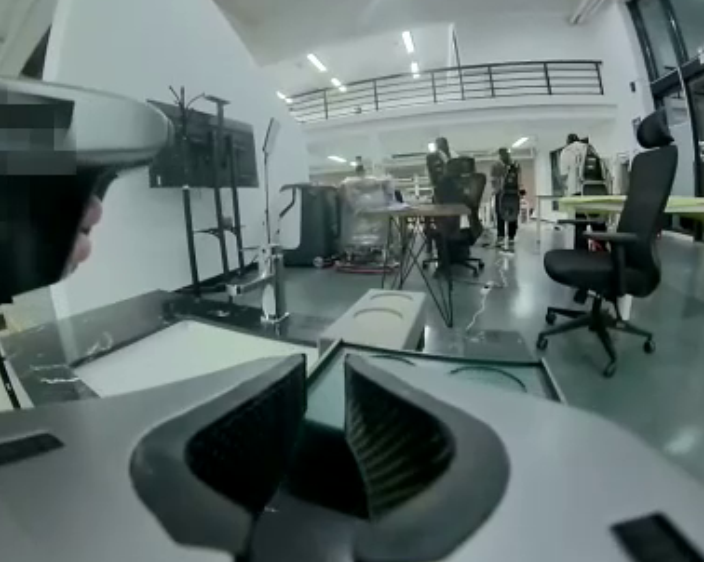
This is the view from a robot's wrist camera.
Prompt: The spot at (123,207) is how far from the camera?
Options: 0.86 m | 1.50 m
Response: 1.50 m

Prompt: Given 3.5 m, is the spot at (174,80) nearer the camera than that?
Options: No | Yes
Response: Yes

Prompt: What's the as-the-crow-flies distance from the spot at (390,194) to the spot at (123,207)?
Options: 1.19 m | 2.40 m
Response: 2.40 m

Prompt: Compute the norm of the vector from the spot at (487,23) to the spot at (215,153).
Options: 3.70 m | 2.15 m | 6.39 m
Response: 6.39 m

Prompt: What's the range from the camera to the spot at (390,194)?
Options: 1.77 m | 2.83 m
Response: 2.83 m

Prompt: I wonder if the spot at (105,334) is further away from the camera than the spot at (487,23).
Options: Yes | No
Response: No

